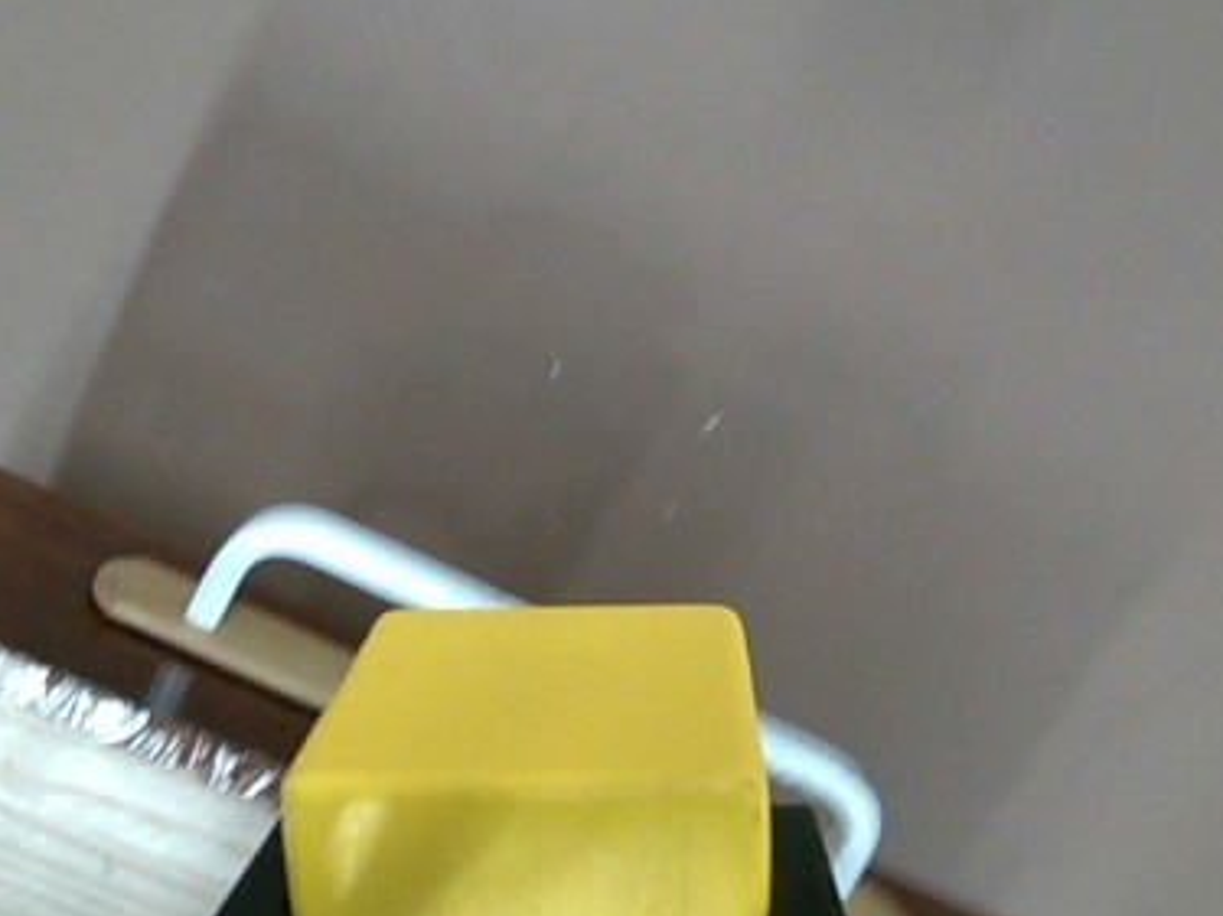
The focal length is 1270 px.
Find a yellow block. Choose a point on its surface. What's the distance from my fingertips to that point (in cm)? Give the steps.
Where the fingertips would meet: pixel (544, 868), depth ≈ 16.4 cm
Yellow block: pixel (529, 810), depth ≈ 12.5 cm
Forward = object depth - fingertip depth = 12.5 - 16.4 = -3.9 cm
Right of the fingertips ≈ 0.1 cm
Down from the fingertips ≈ -2.0 cm
Total distance = sqrt(forward^2 + right^2 + down^2) = sqrt((-3.9)^2 + 0.1^2 + (-2.0)^2) = 4.4 cm
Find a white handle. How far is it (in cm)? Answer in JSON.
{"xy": [311, 536], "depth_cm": 27.0}
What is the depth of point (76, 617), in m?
0.257
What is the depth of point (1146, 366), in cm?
42.5
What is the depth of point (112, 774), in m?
0.310
